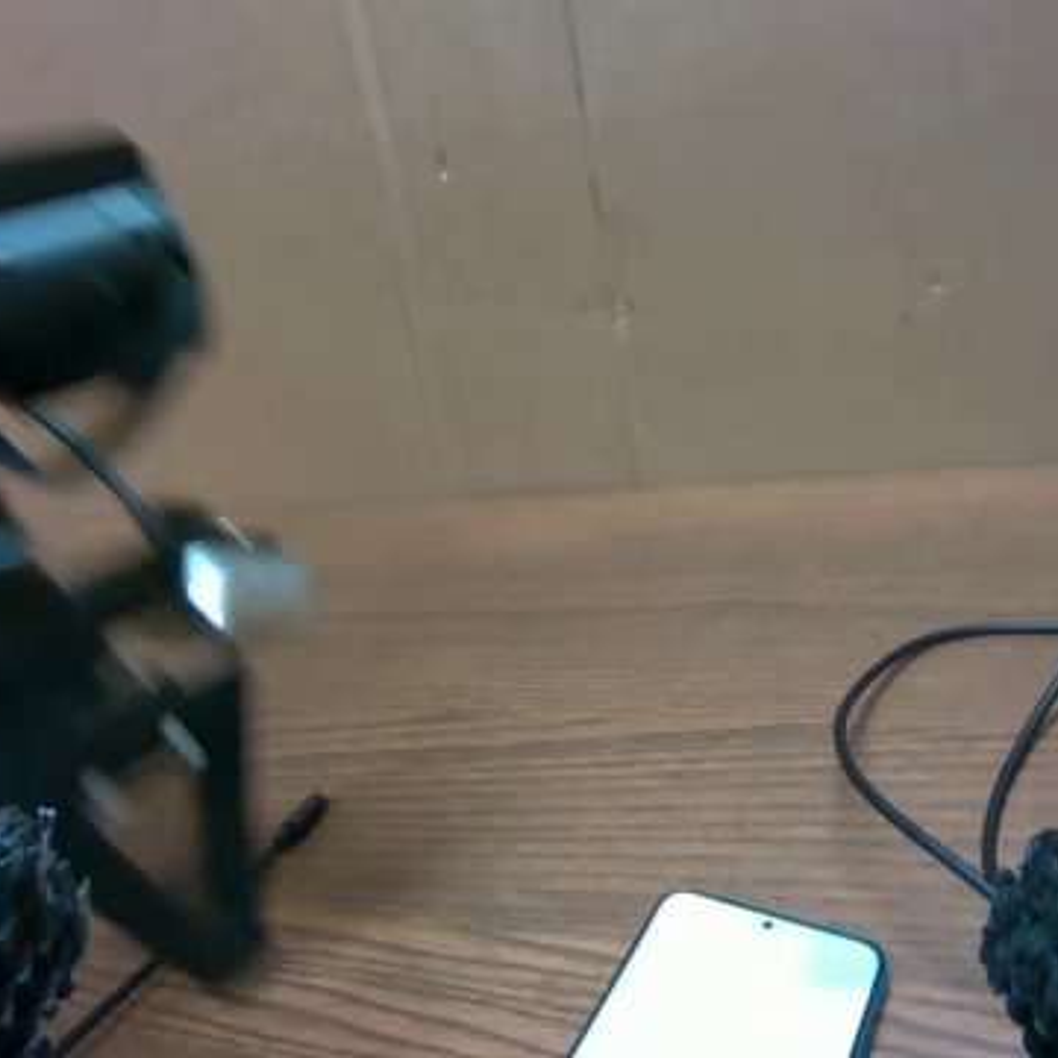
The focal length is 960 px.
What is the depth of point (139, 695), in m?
0.23
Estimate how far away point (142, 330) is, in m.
0.25
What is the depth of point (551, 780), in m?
0.39
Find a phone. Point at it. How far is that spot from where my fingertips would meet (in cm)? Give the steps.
Where the fingertips would meet: pixel (553, 876), depth ≈ 9.5 cm
Phone: pixel (745, 983), depth ≈ 27.8 cm
Forward = object depth - fingertip depth = 27.8 - 9.5 = 18.3 cm
Right of the fingertips ≈ 5.6 cm
Down from the fingertips ≈ 9.9 cm
Total distance = √(forward² + right² + down²) = √(18.3² + 5.6² + 9.9²) = 21.5 cm
